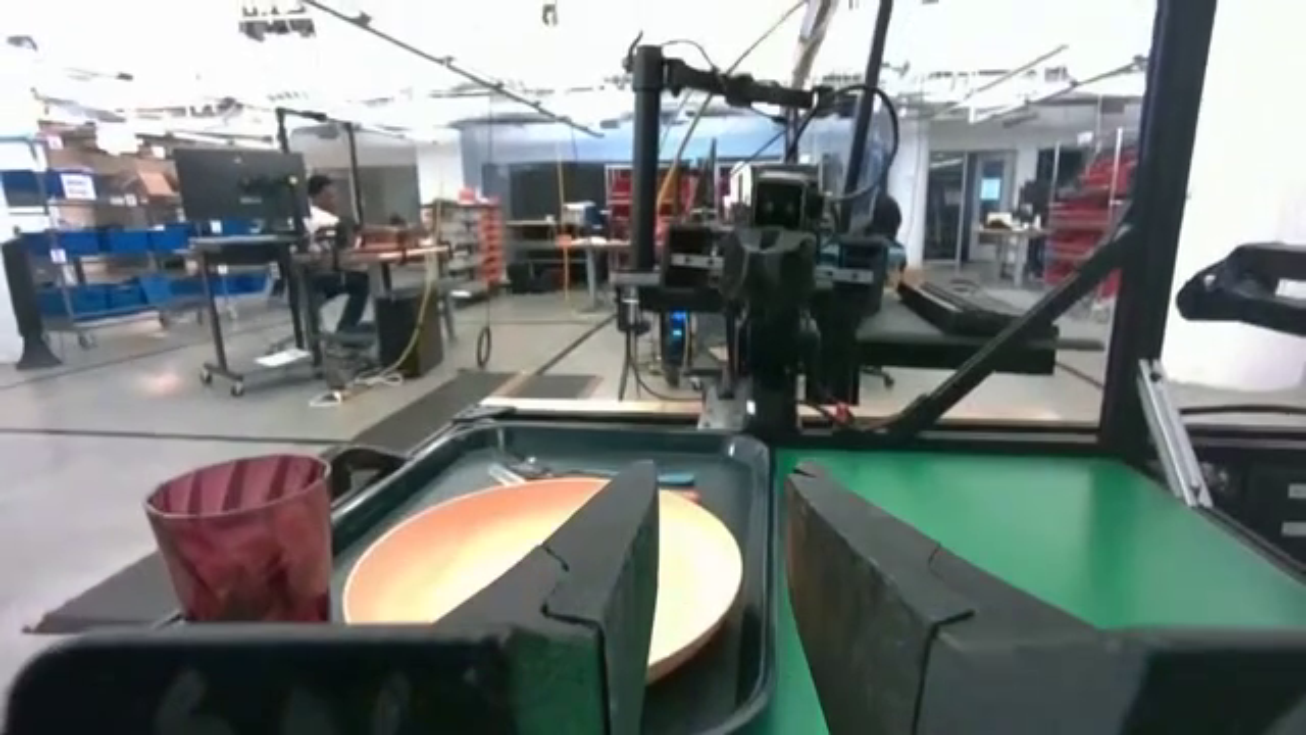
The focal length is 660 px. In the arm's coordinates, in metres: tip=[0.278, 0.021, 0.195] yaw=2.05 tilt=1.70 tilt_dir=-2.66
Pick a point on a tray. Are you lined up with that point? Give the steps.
Tray: pixel (715, 695)
Spot straight below the gripper: below the image
Error right in the image: about 0.019 m
Error up in the image: about 0.225 m
Image right, in the arm's axes = (cos(yaw), sin(yaw)) = (cos(2.05), sin(2.05)) = (-0.461, 0.887)
Image up, in the arm's axes = (-sin(yaw), cos(yaw)) = (-0.887, -0.461)
Move = error right * image right + error up * image up = 0.019 * (-0.461, 0.887) + 0.225 * (-0.887, -0.461) = (-0.208, -0.087) m
Goal = tip + move = (0.278, 0.021) + (-0.208, -0.087) = (0.070, -0.066) m
Distance to move = sqrt((-0.208)^2 + (-0.087)^2) = 0.225 m
Lined up (within 0.02 m)? 0.225 >= 0.02, so no
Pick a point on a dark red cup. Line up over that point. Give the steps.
Dark red cup: pixel (237, 513)
Spot straight below the gripper: below the image
Error right in the image: about -0.213 m
Error up in the image: about 0.186 m
Image right, in the arm's axes = (cos(yaw), sin(yaw)) = (cos(2.05), sin(2.05)) = (-0.461, 0.887)
Image up, in the arm's axes = (-sin(yaw), cos(yaw)) = (-0.887, -0.461)
Move = error right * image right + error up * image up = -0.213 * (-0.461, 0.887) + 0.186 * (-0.887, -0.461) = (-0.067, -0.275) m
Goal = tip + move = (0.278, 0.021) + (-0.067, -0.275) = (0.211, -0.254) m
Distance to move = sqrt((-0.067)^2 + (-0.275)^2) = 0.283 m
Lined up already (within 0.02 m)? 0.283 >= 0.02, so no
